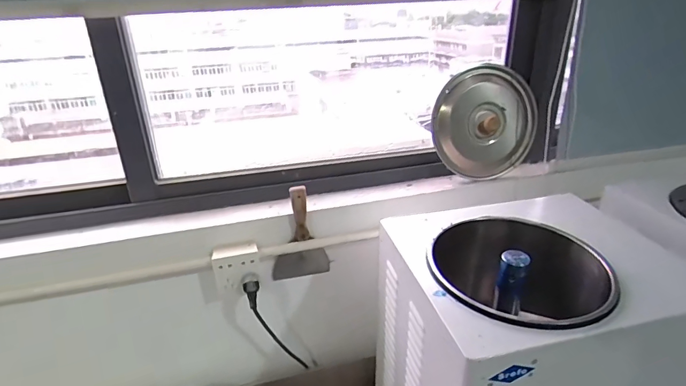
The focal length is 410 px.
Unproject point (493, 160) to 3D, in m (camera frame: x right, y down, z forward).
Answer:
(0.343, -0.075, 0.942)

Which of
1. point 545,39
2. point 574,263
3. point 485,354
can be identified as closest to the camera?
point 485,354

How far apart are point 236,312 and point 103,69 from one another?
53.8cm

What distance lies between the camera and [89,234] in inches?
31.98

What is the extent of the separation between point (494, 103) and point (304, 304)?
660 millimetres

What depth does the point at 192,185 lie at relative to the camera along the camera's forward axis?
86.1cm

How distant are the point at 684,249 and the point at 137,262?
1.049 m

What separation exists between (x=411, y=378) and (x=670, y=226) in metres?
0.592

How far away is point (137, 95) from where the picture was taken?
769mm

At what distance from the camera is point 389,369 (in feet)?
2.658

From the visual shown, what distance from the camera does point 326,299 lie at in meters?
1.017

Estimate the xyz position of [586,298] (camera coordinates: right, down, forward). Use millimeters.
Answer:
(393, 171, 665)

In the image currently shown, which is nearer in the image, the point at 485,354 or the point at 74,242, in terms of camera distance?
the point at 485,354

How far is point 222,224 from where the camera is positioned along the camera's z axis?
83.9 centimetres

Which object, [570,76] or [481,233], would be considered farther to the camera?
[570,76]

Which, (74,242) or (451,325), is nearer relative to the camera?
(451,325)

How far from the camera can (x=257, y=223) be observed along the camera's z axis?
842mm

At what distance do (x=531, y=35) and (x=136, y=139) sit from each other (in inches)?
35.10

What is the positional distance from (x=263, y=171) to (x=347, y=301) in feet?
1.247

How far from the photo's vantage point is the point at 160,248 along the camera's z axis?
2.715 feet

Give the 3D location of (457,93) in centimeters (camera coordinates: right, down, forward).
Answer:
(26.5, -23.0, 95.0)

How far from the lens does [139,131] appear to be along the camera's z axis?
30.94 inches

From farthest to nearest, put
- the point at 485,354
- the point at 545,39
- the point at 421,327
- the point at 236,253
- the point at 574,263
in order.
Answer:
the point at 545,39, the point at 236,253, the point at 574,263, the point at 421,327, the point at 485,354
